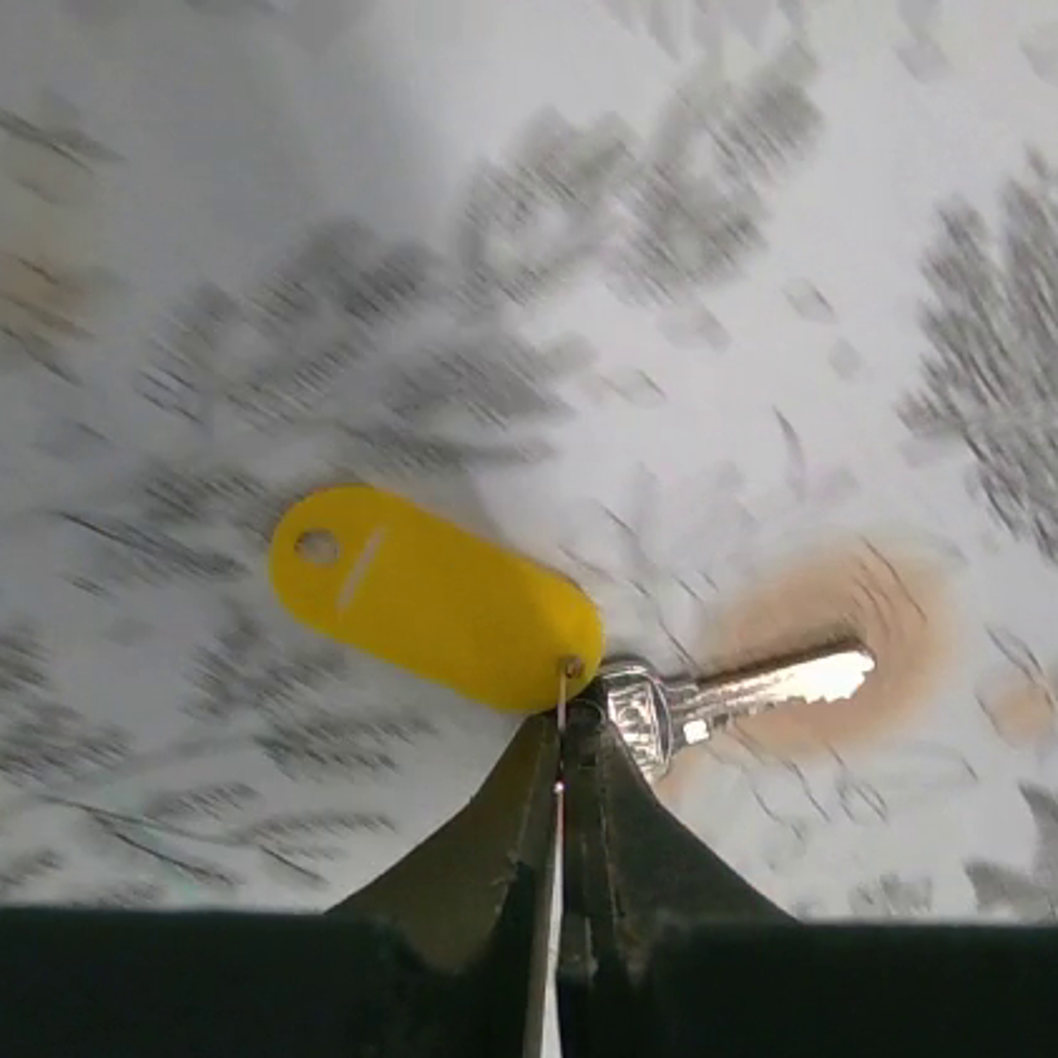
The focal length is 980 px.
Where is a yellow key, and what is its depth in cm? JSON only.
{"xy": [370, 571], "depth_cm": 13.3}
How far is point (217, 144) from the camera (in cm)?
10.6
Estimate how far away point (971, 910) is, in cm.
19.1
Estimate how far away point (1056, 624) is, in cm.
15.9
